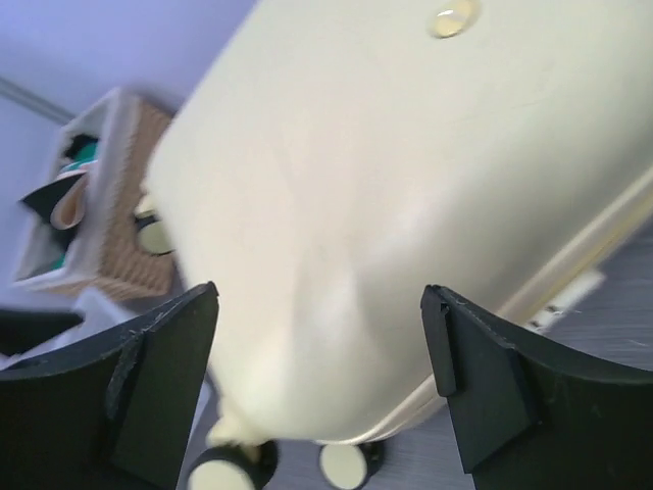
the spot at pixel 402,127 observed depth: 228 millimetres
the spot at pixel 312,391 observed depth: 232 millimetres
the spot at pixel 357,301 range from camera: 210 millimetres
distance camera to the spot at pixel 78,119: 786 millimetres
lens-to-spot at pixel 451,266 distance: 200 millimetres
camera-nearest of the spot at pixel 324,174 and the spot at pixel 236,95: the spot at pixel 324,174
